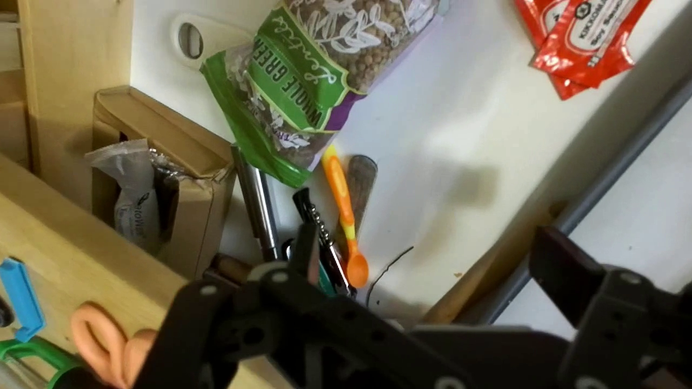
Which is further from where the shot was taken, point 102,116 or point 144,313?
point 102,116

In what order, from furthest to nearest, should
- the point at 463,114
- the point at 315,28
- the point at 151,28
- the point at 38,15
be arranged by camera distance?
1. the point at 151,28
2. the point at 38,15
3. the point at 463,114
4. the point at 315,28

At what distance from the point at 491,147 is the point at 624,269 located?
0.591 feet

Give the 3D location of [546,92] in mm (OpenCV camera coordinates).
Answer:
(130, -68, 261)

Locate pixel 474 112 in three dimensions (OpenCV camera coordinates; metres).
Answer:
(0.091, -0.059, 0.285)

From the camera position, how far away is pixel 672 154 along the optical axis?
9.51 inches

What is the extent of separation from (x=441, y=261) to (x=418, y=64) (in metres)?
0.167

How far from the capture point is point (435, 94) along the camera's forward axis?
0.292 metres

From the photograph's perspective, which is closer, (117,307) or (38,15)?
(117,307)

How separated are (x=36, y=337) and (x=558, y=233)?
1.133 ft

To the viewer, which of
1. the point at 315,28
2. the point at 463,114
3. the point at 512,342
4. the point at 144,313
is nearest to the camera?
the point at 512,342

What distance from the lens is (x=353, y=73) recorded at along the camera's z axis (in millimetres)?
268

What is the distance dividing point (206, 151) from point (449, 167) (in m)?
0.238

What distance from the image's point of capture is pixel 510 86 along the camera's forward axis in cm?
26.9

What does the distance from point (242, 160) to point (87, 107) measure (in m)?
0.166

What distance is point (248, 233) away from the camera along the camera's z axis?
43.1cm

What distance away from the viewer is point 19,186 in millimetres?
249

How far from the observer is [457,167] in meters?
0.306

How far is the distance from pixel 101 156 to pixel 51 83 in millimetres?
75

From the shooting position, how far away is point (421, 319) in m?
0.380

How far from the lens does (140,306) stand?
21.7 cm

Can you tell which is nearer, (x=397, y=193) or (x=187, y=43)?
(x=397, y=193)

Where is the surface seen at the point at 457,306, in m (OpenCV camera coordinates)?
(0.093, 0.095, 0.340)
